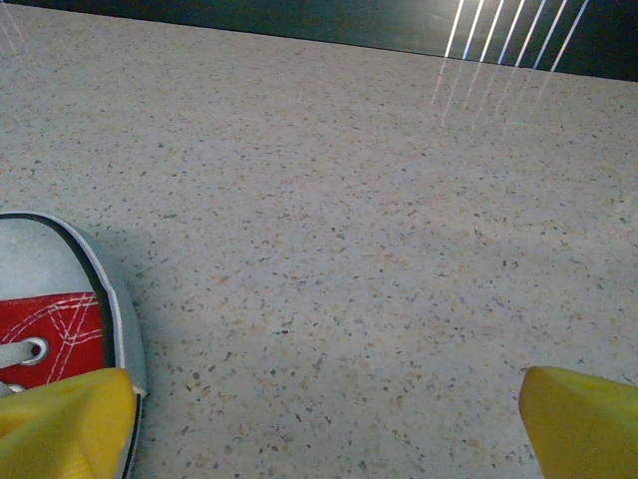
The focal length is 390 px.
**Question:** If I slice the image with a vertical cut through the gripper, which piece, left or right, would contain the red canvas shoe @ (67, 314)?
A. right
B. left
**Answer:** B

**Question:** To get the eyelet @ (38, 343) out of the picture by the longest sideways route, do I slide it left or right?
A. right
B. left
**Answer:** A

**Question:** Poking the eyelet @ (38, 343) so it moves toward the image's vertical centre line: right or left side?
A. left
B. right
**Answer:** A

